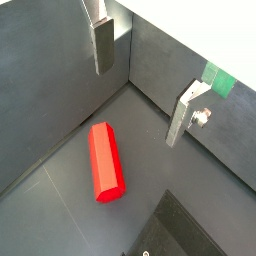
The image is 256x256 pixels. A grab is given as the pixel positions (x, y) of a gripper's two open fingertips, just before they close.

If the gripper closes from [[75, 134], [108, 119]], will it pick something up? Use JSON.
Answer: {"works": false, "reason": "misses"}

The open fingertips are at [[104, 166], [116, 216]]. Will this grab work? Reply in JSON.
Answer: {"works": false, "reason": "finger_hits_object"}

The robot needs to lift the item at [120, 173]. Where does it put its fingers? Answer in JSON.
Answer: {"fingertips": [[86, 170], [124, 158]]}

